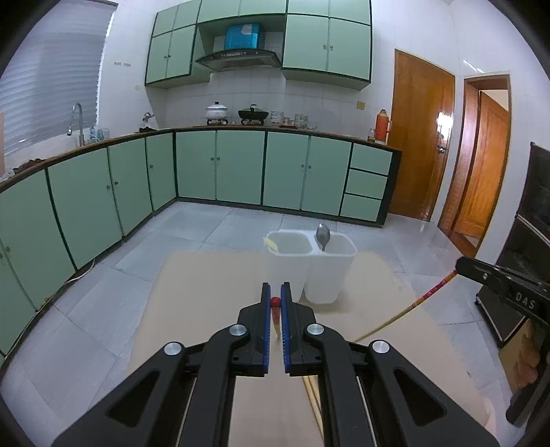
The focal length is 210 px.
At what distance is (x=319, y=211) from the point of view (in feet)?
6.240

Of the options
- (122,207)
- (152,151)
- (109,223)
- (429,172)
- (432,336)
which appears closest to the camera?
(432,336)

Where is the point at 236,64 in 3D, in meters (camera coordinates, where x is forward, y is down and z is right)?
(1.593, -1.716, -0.387)

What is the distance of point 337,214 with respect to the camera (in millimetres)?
1882

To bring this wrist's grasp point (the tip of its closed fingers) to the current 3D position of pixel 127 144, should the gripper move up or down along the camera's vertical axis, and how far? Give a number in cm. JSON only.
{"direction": "up", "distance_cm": 69.3}

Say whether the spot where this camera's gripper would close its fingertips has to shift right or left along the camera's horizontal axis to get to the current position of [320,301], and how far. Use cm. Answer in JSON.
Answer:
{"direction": "right", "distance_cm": 8.8}

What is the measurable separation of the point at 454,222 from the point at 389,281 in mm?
2616

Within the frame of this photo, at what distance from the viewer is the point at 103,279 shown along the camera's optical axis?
3.151 ft

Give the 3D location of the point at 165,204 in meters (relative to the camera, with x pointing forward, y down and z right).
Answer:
(1.852, -0.286, -1.073)

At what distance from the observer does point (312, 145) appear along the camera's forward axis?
1624 millimetres

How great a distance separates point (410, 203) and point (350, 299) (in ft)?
7.887

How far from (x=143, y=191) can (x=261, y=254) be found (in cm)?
148.2

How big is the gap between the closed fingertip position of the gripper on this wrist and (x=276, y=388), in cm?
20.8

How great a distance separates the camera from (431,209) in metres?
2.163

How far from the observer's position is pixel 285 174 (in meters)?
1.787

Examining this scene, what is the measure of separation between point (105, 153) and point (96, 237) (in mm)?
555

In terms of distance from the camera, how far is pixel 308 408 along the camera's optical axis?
0.687 ft

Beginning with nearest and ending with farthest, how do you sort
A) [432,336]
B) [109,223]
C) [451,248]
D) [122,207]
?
[432,336], [109,223], [122,207], [451,248]

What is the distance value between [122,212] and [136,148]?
0.510m

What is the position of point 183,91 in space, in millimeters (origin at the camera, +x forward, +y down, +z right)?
(1954, -1728, -1108)

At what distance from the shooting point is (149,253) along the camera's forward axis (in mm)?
1251

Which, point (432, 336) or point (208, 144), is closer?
point (432, 336)

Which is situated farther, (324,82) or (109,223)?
(324,82)

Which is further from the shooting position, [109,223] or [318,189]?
[318,189]

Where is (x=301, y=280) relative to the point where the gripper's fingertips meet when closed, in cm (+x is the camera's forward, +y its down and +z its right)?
(21.9, 4.4, 4.6)

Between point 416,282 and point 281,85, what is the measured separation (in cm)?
219.9

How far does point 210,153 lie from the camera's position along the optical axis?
70.48 inches
